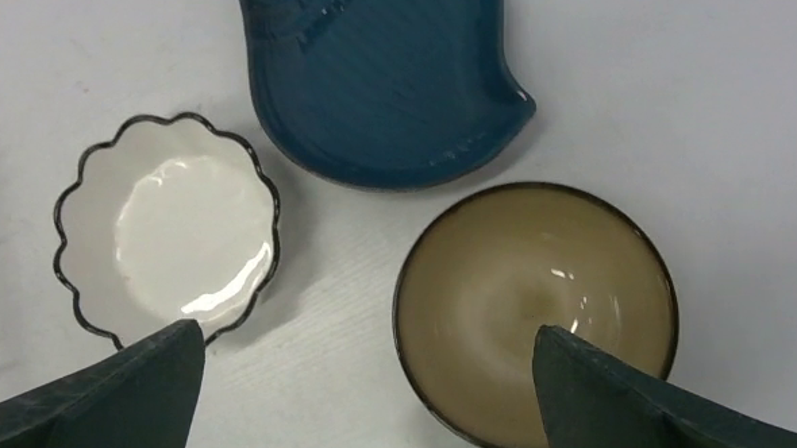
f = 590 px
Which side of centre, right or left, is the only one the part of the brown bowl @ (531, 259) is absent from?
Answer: left
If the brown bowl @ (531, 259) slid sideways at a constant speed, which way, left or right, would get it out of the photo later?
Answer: left
